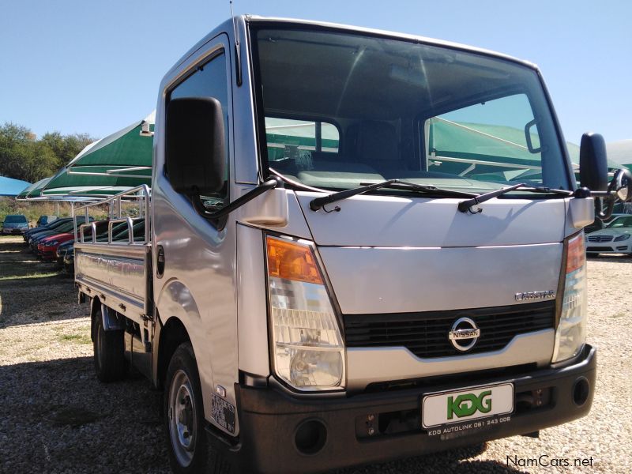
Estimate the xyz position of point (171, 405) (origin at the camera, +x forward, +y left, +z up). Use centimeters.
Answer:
(302, 79, -92)

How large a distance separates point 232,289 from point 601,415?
329cm

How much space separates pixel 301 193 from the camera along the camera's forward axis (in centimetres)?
224

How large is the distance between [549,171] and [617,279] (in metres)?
10.6

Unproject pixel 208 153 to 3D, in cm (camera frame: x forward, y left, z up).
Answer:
(225, 44, 34)

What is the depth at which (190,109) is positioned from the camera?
2.20m

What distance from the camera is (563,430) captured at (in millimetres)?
3854

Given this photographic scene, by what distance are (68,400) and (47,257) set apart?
1484 centimetres

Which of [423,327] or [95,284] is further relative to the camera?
[95,284]

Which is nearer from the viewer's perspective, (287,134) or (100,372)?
(287,134)

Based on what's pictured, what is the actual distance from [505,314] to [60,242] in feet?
59.1

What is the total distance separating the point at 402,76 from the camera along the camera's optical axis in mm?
2891

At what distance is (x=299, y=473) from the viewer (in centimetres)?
213

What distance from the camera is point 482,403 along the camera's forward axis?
2.41m

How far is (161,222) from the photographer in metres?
3.31

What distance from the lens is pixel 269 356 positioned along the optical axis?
216cm

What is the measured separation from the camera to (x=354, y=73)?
2785mm

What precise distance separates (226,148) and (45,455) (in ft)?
8.31

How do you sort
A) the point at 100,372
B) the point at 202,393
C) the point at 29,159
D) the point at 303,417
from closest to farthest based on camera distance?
the point at 303,417 < the point at 202,393 < the point at 100,372 < the point at 29,159

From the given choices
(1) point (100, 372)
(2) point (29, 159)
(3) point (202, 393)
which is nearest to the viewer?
(3) point (202, 393)

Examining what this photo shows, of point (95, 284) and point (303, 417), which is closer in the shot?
point (303, 417)

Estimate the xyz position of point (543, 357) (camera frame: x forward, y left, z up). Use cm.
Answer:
(261, -107, -57)

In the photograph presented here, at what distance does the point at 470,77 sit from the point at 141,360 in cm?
280
